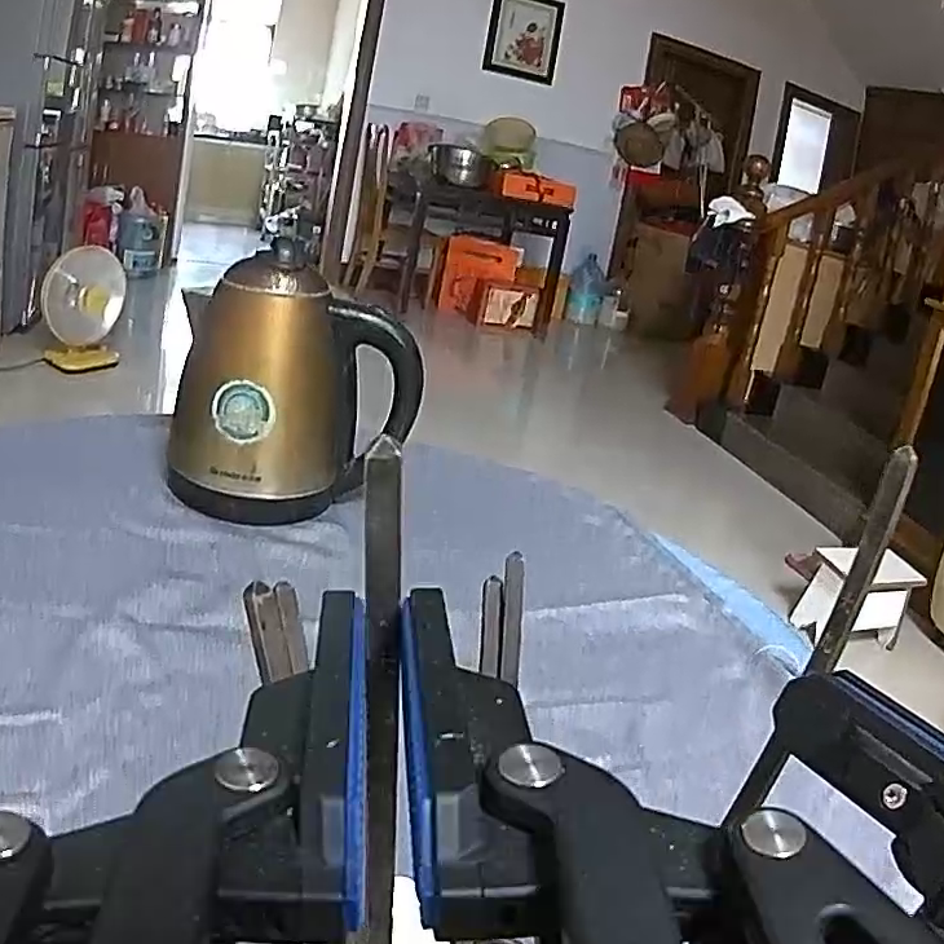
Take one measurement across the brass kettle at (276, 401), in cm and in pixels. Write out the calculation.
Real size ≈ 22.1 cm
Endpoints: (190, 506), (357, 304)
Apparent size = √((357 − 190)² + (506 − 304)²) = 262 px
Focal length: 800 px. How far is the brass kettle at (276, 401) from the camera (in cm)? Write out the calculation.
Depth = focal length × real size / apparent size = 800 × 22.1 / 262 = 67.5 cm
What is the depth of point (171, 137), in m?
4.407
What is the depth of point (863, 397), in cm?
273.1
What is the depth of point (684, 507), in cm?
236.7
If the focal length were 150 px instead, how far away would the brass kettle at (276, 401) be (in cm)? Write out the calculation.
Depth = focal length × real size / apparent size = 150 × 22.1 / 262 = 12.7 cm
